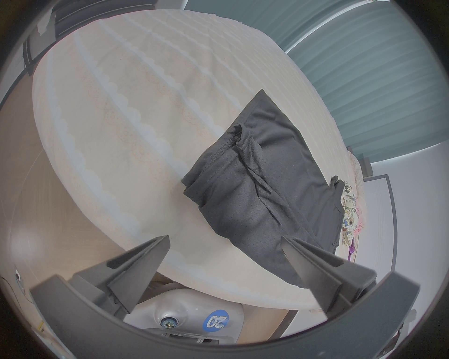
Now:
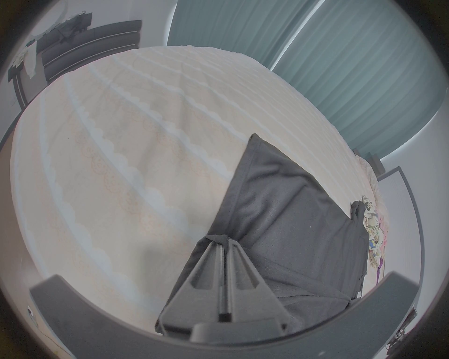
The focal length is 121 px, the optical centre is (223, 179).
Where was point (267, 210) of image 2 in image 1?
[263, 135]
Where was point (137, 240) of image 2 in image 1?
[179, 123]
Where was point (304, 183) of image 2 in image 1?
[292, 135]
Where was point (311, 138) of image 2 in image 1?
[306, 114]
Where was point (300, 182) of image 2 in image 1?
[289, 132]
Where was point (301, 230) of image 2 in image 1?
[286, 162]
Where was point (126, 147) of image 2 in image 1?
[174, 73]
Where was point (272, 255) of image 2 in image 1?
[264, 164]
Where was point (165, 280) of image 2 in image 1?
[193, 153]
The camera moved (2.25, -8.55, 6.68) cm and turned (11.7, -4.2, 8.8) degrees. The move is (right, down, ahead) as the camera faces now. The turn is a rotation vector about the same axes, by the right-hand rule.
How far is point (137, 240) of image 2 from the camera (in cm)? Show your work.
In image 1: (179, 123)
Lens distortion: too large to triangulate
Depth by eye ~ 8.6 cm
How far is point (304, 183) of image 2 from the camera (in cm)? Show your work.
In image 1: (292, 135)
Lens distortion: too large to triangulate
Depth by eye ~ 19.3 cm
